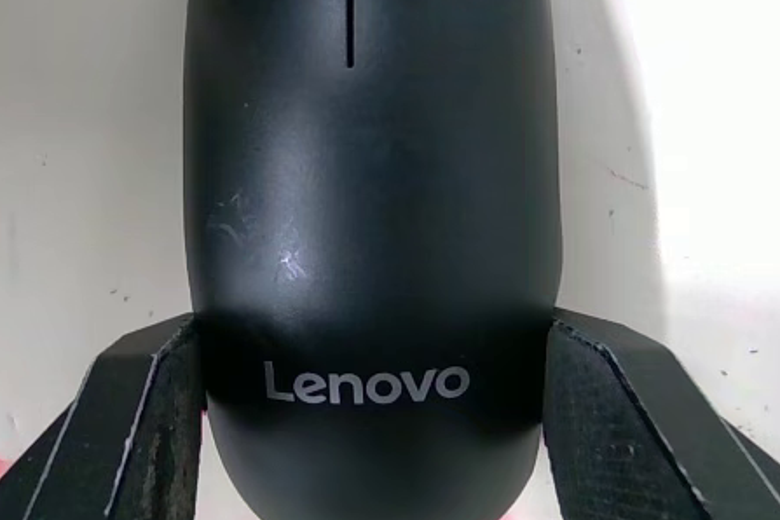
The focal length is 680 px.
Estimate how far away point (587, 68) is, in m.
0.115
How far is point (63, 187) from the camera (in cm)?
13.1
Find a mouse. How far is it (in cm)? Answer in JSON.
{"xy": [374, 229], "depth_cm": 8.4}
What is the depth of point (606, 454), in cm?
7.3
